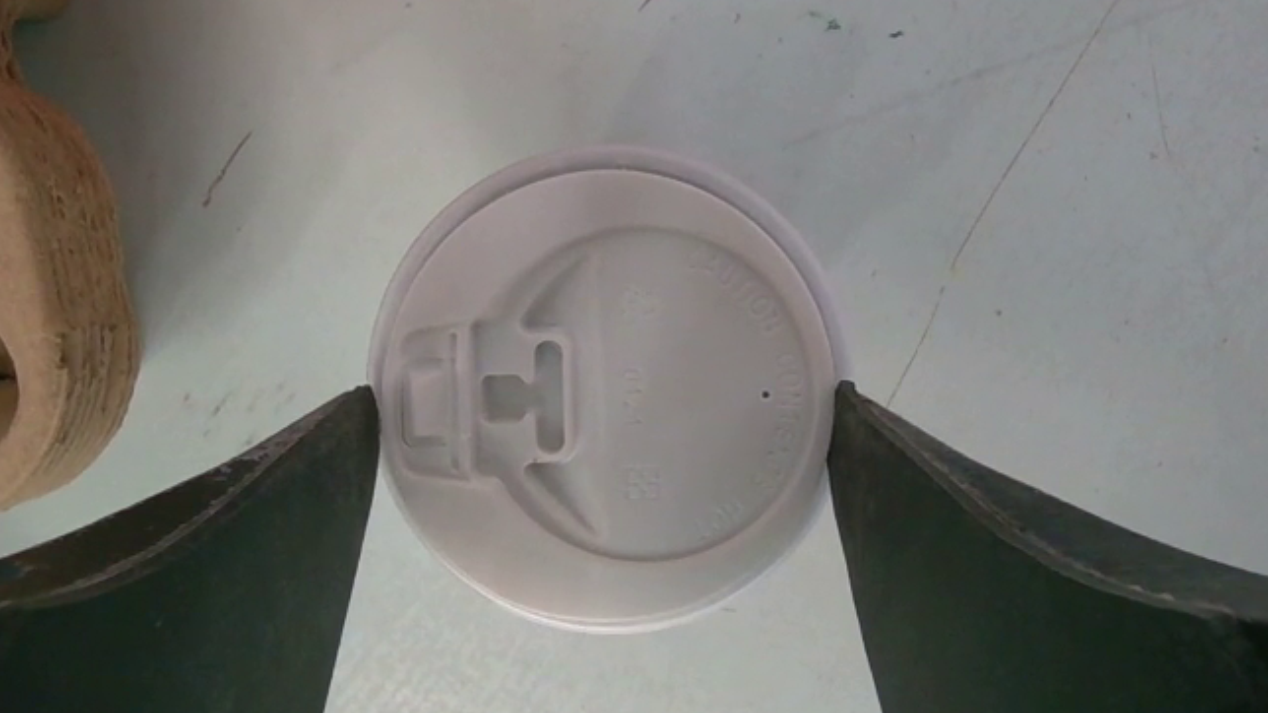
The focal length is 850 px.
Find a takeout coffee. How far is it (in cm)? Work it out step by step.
Pixel: (611, 357)
Opposite edges: (560, 626), (643, 150)
Apparent size = √((643 − 560)² + (626 − 150)²) = 483 px
Physical size ≈ 7.9 cm
Depth = focal length × physical size ÷ apparent size = 850 × 7.9 ÷ 483 = 13.9 cm
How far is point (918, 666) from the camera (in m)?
0.105
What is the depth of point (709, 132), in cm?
24.6
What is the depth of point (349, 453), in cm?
13.1
